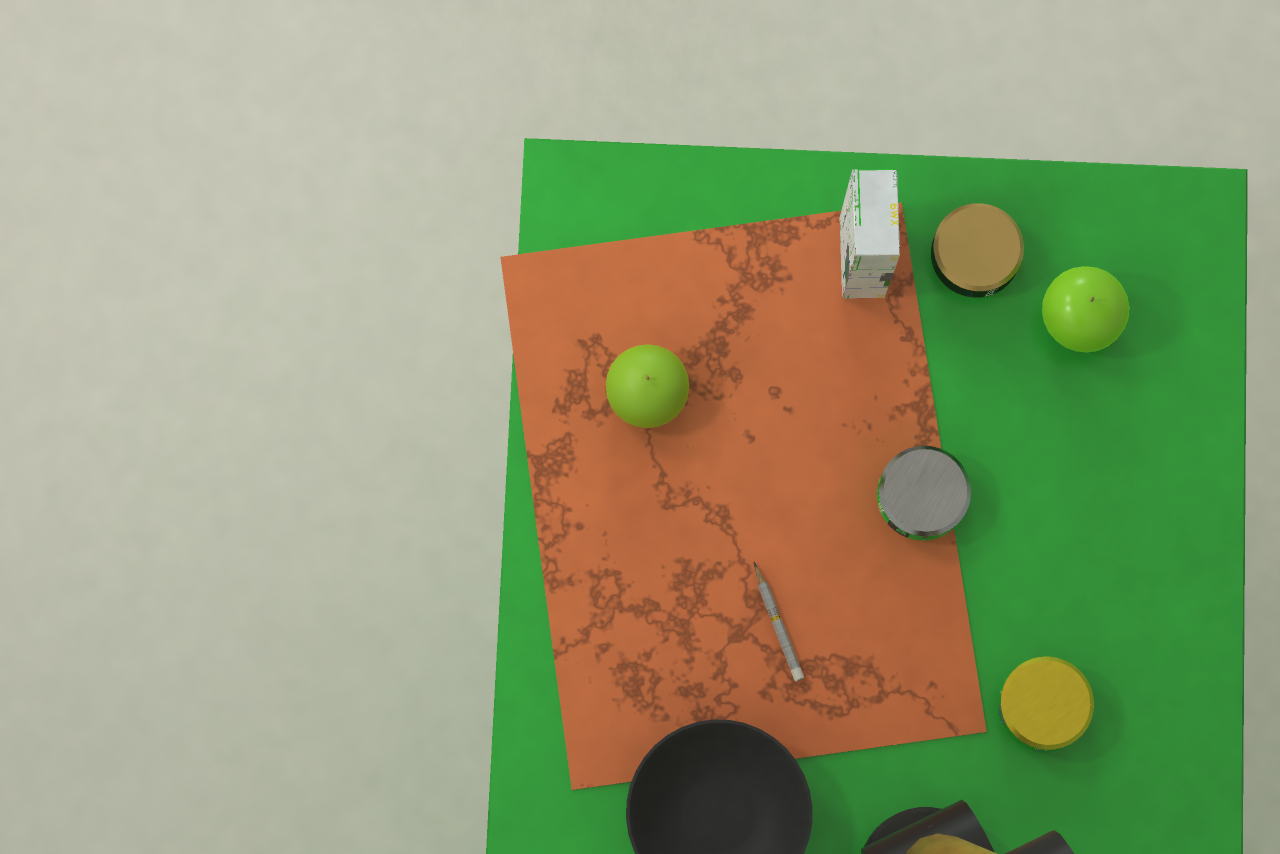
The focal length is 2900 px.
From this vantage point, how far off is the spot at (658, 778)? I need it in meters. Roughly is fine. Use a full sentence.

Along the camera's viewing axis, the spot at (658, 778) is 2.6 meters out.

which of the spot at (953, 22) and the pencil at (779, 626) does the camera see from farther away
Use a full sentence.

Between the spot at (953, 22) and the pencil at (779, 626), the object deeper in the scene is the spot at (953, 22).

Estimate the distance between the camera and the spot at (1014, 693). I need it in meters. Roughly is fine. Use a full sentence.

The camera depth at the spot at (1014, 693) is 2.6 meters.

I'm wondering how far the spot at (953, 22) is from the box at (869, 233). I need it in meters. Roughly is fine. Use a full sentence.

The spot at (953, 22) lies at a distance from the box at (869, 233) of about 1.1 meters.

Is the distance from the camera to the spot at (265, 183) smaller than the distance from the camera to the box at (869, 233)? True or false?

False.

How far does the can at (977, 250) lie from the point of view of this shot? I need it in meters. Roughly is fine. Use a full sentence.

Along the camera's viewing axis, the can at (977, 250) is 2.7 meters out.

